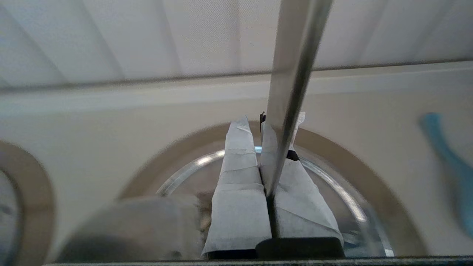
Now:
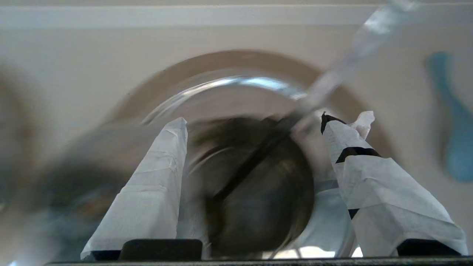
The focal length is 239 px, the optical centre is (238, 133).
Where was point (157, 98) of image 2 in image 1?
[168, 170]
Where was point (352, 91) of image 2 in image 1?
[353, 153]
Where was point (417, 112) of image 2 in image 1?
[420, 170]
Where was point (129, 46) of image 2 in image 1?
[141, 122]
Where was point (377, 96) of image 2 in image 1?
[378, 156]
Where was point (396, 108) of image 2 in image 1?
[399, 166]
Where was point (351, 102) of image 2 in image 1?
[354, 164]
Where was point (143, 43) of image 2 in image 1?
[154, 119]
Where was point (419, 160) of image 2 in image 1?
[433, 220]
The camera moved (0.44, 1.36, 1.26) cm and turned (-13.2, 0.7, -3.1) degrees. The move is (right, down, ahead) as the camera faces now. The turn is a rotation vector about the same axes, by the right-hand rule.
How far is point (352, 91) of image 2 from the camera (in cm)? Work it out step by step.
In image 1: (353, 153)
Lens distortion: small
With the camera's turn undone = (353, 153) rotated by (13.2, -0.7, 3.1) degrees = (350, 104)
Disparity in y = 104 - 91 = 13 px
Pixels from centre = 104 - 133 = -29 px
Depth = (focal length · move down - pixels from centre · move ahead) / disparity = (239 · 1.36 - (-29) · 1.26) / 13 = (325.04 - (-36.54)) / 13 = 361.58 / 13 = 27.8 cm
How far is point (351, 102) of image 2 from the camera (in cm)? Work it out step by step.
In image 1: (354, 164)
Lens distortion: small
With the camera's turn undone = (354, 164) rotated by (13.2, -0.7, 3.1) degrees = (349, 115)
Disparity in y = 115 - 102 = 13 px
Pixels from centre = 115 - 133 = -18 px
Depth = (focal length · move down - pixels from centre · move ahead) / disparity = (239 · 1.36 - (-18) · 1.26) / 13 = (325.04 - (-22.68)) / 13 = 347.72 / 13 = 26.7 cm
